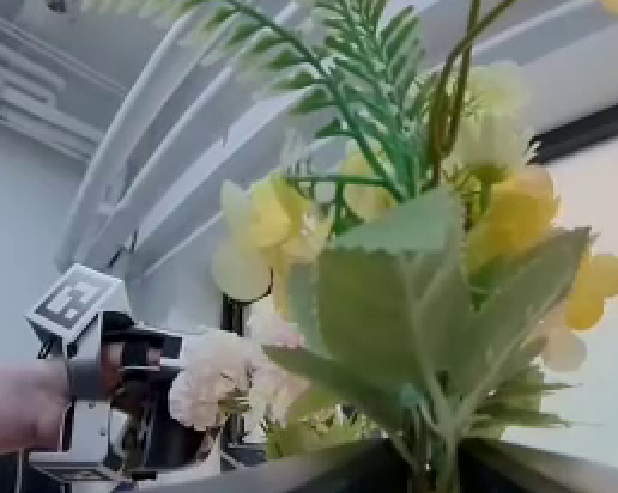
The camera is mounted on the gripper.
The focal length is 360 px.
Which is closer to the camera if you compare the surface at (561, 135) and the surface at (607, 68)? The surface at (607, 68)
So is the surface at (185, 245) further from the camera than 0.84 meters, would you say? Yes
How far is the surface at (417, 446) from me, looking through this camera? Roughly 0.09 meters
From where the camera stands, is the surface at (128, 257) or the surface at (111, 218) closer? The surface at (111, 218)
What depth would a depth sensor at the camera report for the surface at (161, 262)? Roughly 2.25 meters
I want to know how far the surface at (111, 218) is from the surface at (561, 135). Roughly 2.01 meters
